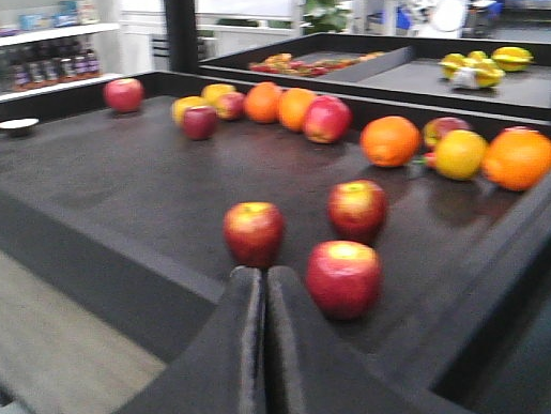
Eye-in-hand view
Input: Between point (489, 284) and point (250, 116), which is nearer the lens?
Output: Point (489, 284).
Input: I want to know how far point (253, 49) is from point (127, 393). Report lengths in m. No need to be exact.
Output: 1.31 meters.
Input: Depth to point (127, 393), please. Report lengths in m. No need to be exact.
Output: 0.82 meters.
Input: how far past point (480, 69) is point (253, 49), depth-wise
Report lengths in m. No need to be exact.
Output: 0.42 meters.
